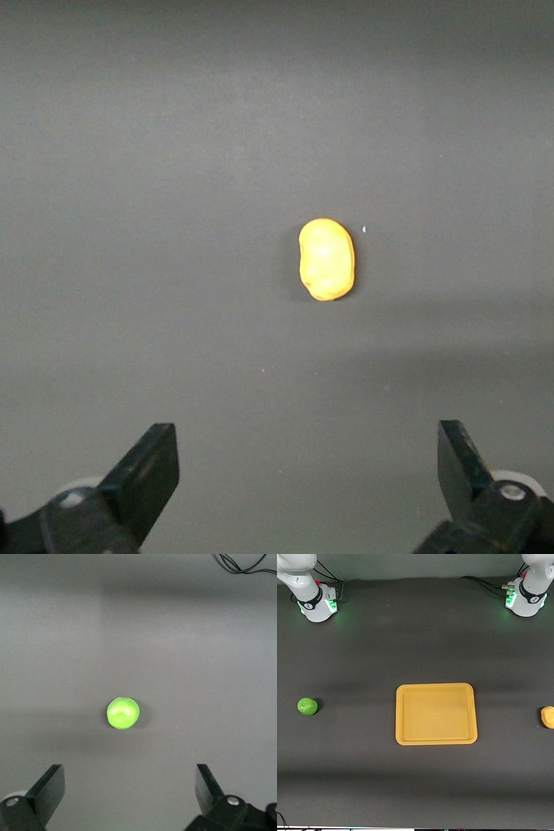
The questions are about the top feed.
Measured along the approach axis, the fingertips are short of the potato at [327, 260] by 13.3 inches.
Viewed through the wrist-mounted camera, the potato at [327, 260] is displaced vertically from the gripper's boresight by 2.2 inches up.
